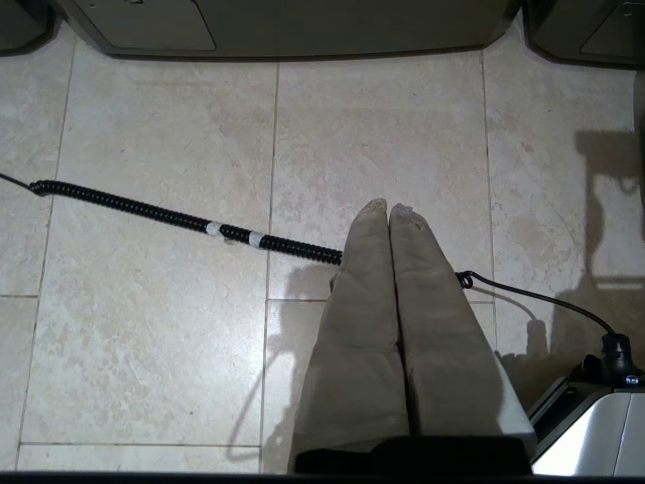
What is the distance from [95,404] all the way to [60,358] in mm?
84

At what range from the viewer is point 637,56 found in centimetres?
64.3

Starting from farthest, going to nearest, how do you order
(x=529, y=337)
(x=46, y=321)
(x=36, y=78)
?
(x=36, y=78), (x=46, y=321), (x=529, y=337)

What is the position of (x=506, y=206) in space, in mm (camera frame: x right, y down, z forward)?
(277, -54, 654)

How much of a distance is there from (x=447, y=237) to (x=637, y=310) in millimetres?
295

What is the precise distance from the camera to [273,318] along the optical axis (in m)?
0.64

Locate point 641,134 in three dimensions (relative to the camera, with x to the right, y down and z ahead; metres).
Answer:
(0.494, -0.166, 0.657)

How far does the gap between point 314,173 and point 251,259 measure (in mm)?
160

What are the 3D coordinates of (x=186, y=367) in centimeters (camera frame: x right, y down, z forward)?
(-19.2, 17.7, 63.8)

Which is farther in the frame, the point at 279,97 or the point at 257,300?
the point at 279,97

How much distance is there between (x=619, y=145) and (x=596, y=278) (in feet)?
0.71

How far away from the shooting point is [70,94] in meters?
0.71

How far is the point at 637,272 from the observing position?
62.5 centimetres

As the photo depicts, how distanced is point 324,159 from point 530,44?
385mm

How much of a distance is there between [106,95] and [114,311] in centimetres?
33.5

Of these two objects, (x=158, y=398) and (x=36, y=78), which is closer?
(x=158, y=398)

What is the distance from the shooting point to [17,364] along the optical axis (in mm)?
657

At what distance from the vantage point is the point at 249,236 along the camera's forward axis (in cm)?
63.3

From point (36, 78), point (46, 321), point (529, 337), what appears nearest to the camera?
point (529, 337)

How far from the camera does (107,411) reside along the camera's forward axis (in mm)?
637

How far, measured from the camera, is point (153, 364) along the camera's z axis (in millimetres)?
642

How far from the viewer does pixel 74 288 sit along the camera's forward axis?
0.67m
